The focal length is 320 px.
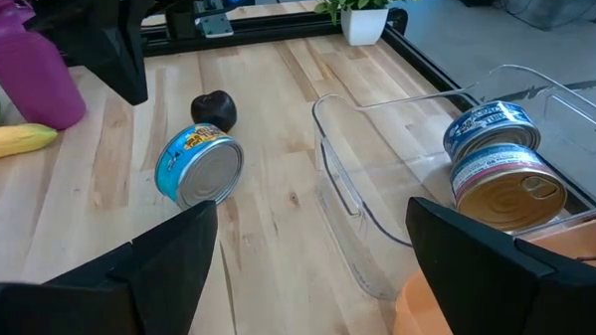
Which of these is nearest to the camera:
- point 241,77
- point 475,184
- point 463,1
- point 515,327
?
point 515,327

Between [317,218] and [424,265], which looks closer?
[424,265]

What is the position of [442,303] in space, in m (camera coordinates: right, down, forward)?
(0.040, 0.037, 0.090)

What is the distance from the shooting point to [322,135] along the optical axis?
0.891ft

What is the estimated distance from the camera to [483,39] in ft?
8.47

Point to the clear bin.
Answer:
(371, 233)

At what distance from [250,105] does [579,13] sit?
360.9cm

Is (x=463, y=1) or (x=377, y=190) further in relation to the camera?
(x=463, y=1)

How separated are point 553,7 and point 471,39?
2.649ft

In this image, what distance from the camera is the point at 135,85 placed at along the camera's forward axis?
0.23 meters

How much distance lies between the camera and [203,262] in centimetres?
9.2

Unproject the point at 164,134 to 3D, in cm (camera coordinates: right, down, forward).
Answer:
(-17.4, -4.3, 41.5)

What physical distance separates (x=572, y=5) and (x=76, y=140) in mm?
3683

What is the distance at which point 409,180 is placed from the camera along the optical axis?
373mm

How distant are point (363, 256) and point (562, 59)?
293.4 centimetres

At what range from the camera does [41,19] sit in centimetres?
19.1

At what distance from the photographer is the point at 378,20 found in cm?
55.7

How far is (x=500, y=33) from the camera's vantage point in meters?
2.66
